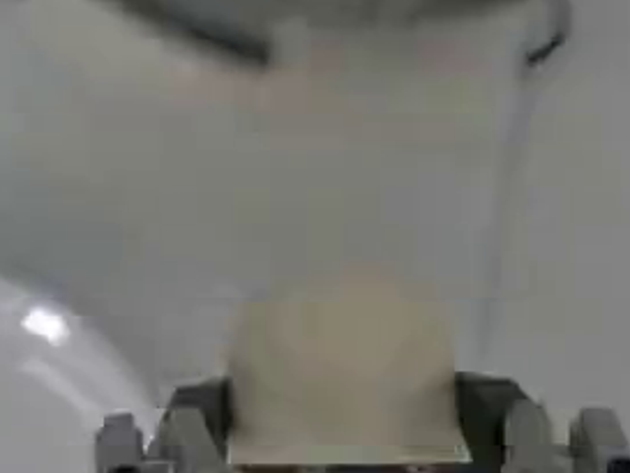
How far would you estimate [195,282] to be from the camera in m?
0.446

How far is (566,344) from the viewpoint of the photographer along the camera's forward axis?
56.1 centimetres

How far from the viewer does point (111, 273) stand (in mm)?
425

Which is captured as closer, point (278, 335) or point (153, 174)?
point (278, 335)

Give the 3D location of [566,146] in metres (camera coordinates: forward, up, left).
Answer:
(0.575, 0.069, -0.193)

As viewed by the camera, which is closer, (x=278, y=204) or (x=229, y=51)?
(x=229, y=51)

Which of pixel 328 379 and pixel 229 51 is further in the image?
pixel 229 51

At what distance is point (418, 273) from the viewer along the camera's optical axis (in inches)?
20.23

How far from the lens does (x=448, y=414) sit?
0.671 ft

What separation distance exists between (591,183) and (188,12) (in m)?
0.401

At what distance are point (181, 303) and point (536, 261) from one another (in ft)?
0.880

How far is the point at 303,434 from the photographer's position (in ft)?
0.645

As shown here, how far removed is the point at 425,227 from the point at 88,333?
23.8cm

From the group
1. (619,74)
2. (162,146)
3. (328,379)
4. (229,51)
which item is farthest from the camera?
(619,74)

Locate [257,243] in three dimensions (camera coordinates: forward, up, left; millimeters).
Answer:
(464, -4, 35)

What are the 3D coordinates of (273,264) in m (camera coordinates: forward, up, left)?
(0.468, -0.017, 0.026)

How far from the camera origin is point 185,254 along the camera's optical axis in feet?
1.456

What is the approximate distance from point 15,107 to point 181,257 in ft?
0.406

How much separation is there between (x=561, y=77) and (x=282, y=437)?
462mm

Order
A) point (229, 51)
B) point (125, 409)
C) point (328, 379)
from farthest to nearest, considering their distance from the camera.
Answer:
point (125, 409)
point (229, 51)
point (328, 379)

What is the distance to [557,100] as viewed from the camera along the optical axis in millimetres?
573

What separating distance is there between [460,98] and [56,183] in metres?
0.284

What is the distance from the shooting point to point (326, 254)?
19.08 inches
